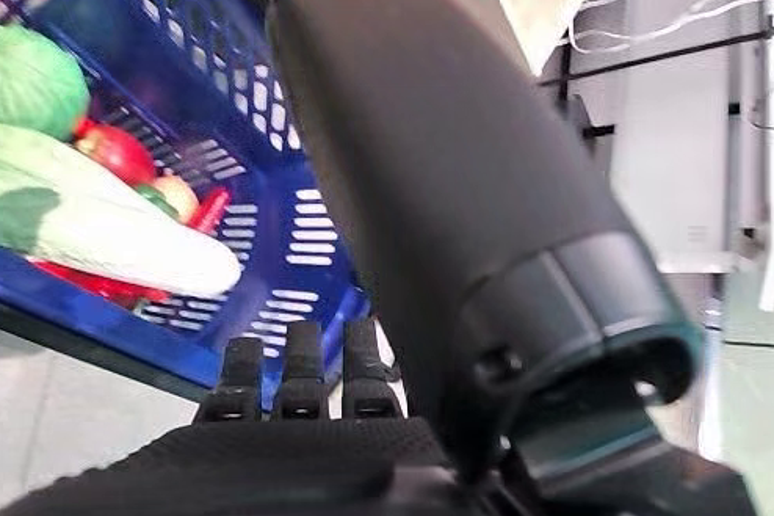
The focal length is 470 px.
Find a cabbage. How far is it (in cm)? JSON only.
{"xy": [21, 80], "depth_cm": 39.0}
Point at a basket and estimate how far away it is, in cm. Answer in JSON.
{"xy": [168, 41], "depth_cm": 42.1}
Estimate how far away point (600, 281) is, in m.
0.052
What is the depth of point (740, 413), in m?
1.613
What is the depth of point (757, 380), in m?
1.598
